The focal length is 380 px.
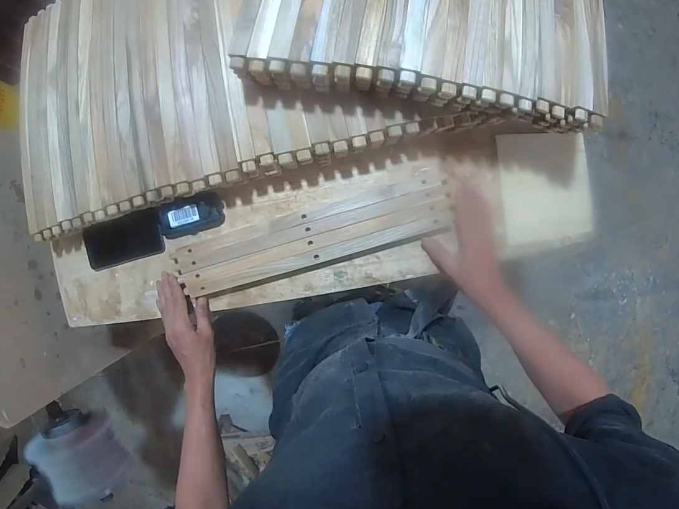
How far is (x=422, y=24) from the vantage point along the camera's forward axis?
386mm

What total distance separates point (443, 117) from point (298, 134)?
0.198 metres

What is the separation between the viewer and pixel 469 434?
245 mm

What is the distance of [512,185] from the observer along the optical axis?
0.566 m

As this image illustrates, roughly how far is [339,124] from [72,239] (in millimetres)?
511

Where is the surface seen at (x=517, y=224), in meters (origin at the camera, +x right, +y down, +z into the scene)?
(0.285, -0.045, 0.567)

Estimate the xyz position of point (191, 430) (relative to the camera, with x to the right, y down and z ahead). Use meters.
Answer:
(-0.209, 0.249, 0.471)

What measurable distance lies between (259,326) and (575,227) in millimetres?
1191

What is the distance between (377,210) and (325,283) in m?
0.135

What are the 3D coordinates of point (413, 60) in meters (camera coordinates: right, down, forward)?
(0.085, -0.221, 0.392)

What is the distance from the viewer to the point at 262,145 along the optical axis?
48.0 cm

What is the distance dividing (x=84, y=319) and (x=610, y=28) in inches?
93.56

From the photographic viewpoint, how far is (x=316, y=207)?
555mm

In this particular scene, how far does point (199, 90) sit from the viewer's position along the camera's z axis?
1.548ft

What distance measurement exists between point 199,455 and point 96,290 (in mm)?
351

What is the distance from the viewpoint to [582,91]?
0.380 meters

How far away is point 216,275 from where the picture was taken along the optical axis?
0.560 meters

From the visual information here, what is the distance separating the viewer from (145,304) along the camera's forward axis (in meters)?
0.591
